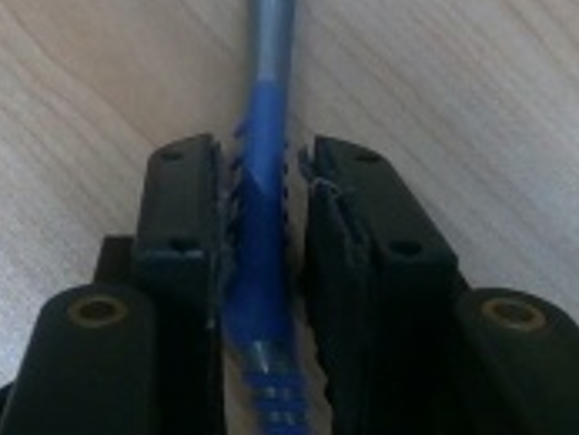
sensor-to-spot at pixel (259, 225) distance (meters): 0.092
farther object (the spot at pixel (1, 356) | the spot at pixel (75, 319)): spot at pixel (1, 356)
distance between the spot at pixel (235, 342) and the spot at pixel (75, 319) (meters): 0.033
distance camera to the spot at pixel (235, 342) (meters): 0.095
